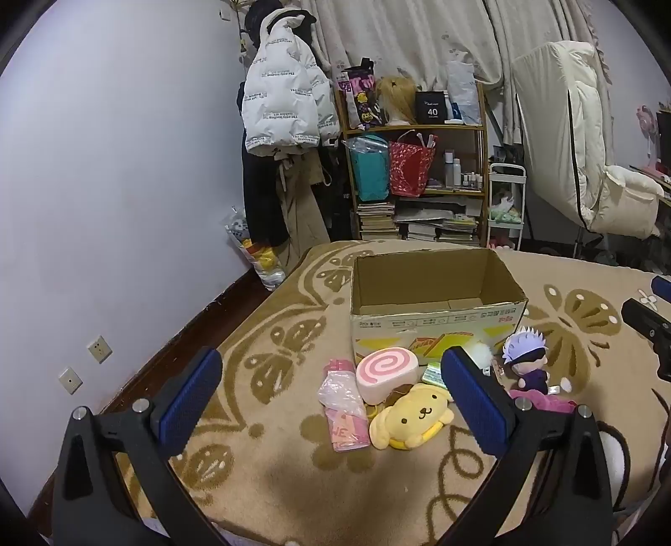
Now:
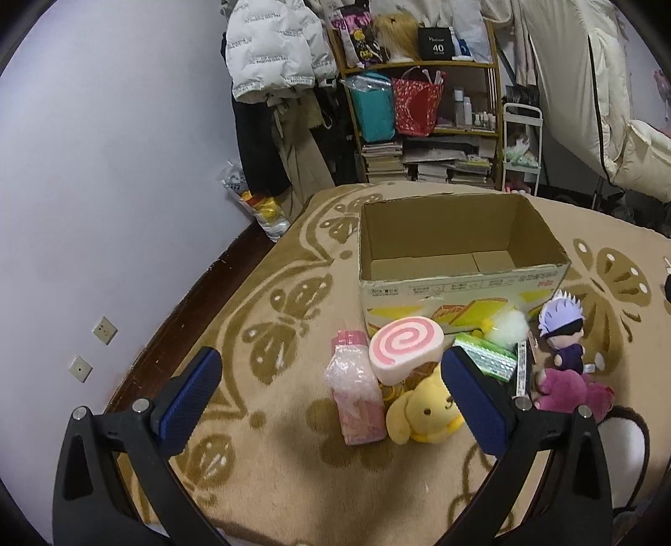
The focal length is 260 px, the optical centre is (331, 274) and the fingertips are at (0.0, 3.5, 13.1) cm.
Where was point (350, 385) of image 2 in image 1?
[339, 401]
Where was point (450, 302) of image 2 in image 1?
[423, 335]
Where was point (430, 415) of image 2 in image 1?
[406, 424]
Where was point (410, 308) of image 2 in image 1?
[390, 340]
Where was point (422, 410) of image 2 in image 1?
[399, 420]
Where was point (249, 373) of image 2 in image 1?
[249, 394]
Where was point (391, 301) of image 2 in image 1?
[374, 333]
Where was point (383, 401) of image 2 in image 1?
[366, 416]
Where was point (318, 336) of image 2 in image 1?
[312, 365]
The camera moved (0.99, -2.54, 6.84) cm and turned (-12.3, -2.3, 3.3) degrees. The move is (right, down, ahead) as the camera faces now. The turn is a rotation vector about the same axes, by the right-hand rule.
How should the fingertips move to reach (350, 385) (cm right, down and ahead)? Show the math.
Same point in image 1: (339, 401)
Lens distortion: too large to triangulate
Estimated depth ≈ 25.9 cm
Right of the camera ≈ 2.0 cm
Down from the camera ≈ 11.9 cm
Offset = (right, down, depth) - fingertips = (2.0, 11.9, 25.9) - (0.0, 3.5, 13.1) = (2.0, 8.4, 12.8) cm
Between the fingers? no
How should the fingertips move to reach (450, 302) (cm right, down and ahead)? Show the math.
Same point in image 1: (423, 335)
Lens distortion: too large to triangulate
Estimated depth ≈ 25.1 cm
Right of the camera ≈ 12.4 cm
Down from the camera ≈ 3.0 cm
Offset = (right, down, depth) - fingertips = (12.4, 3.0, 25.1) - (0.0, 3.5, 13.1) = (12.4, -0.5, 12.0) cm
Between the fingers? no
